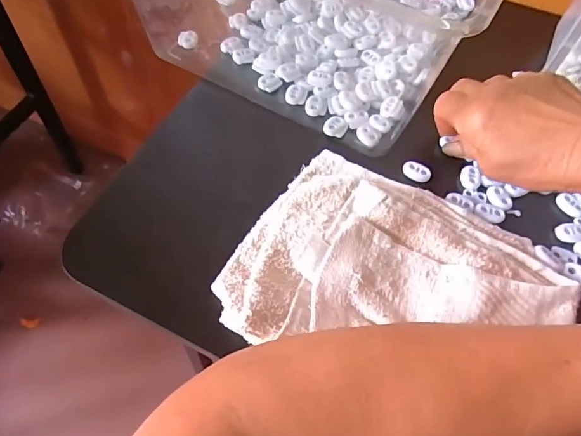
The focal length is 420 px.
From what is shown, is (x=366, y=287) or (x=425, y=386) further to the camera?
(x=366, y=287)

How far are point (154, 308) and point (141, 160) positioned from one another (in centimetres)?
13.8

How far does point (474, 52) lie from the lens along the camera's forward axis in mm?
546

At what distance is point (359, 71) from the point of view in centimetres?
39.6

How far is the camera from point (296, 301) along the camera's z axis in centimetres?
26.5

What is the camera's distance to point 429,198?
0.327m

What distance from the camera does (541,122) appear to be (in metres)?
0.276

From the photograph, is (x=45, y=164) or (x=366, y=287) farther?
(x=45, y=164)

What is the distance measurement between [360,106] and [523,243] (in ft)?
0.562

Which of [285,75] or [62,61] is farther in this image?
[62,61]

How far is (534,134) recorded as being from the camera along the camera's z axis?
277mm

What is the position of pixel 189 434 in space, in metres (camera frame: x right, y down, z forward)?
(-0.042, 0.090, 0.172)

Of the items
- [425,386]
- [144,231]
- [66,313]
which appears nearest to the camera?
[425,386]

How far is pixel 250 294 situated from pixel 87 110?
100.3cm

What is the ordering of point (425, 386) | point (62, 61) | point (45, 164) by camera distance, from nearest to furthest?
point (425, 386), point (62, 61), point (45, 164)

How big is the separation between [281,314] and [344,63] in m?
0.258

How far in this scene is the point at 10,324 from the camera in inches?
38.48

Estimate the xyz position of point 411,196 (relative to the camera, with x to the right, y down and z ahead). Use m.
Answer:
(0.091, -0.016, 0.322)

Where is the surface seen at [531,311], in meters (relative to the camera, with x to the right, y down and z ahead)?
(0.157, 0.061, 0.282)

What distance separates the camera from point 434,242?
0.304m

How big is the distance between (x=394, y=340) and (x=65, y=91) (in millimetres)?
1067

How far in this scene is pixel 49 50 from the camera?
904 mm

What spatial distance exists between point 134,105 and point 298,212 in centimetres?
92.3
